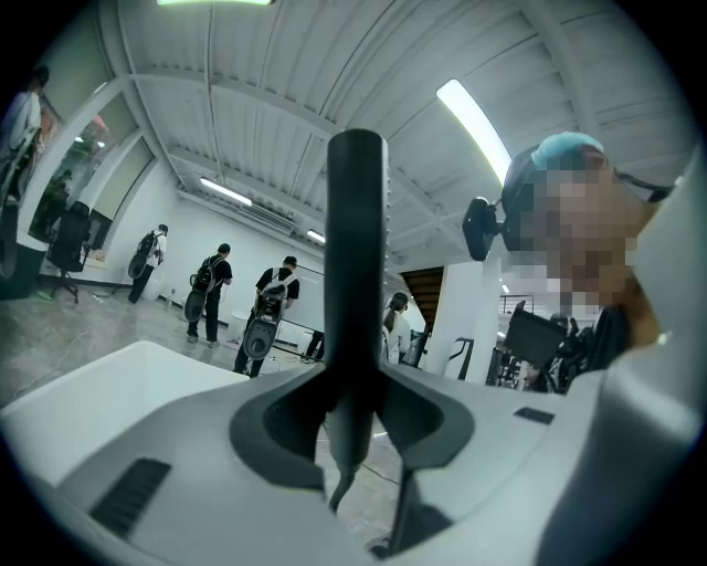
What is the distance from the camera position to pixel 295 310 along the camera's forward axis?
2.45 m

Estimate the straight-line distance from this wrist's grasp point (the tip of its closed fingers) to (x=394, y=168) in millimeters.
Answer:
2058

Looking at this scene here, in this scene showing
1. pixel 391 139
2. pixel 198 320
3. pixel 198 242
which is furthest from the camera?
pixel 198 242

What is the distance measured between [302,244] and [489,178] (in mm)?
3856

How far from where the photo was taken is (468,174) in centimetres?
134.9

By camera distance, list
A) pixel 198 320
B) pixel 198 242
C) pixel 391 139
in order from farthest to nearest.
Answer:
pixel 198 242 → pixel 198 320 → pixel 391 139

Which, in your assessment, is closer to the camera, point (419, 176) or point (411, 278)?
point (419, 176)

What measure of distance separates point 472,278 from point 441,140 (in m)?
2.39

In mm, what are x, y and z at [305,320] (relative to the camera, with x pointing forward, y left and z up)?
(2461, 714, -592)

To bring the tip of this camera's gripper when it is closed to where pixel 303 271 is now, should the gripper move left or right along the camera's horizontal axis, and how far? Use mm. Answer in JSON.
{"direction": "left", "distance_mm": 768}

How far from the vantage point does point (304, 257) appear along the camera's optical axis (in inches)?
165.44

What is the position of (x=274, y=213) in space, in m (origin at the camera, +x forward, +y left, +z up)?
(3.178, 1.632, 1.426)

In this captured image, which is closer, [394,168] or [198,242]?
[394,168]

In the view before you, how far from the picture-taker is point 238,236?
11.406 feet

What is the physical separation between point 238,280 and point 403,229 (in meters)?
3.71

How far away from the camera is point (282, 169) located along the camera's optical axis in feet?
6.93

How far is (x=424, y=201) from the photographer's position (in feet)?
5.99

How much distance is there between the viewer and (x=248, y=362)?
5.234 ft

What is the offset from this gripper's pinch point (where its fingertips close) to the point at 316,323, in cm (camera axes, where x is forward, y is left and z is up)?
(237.7, 55.6, -59.3)

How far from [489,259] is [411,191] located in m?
1.62

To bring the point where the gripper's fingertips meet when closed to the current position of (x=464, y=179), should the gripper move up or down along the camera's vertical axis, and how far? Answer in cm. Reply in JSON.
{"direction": "up", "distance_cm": 116.3}

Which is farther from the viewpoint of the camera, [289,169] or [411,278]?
[411,278]

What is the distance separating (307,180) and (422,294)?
356.2 centimetres

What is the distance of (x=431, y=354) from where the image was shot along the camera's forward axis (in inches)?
102.62

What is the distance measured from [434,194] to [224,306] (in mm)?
4524

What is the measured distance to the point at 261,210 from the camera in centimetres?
315.3

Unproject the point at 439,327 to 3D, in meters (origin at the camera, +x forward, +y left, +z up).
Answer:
(2.683, -1.536, -0.818)
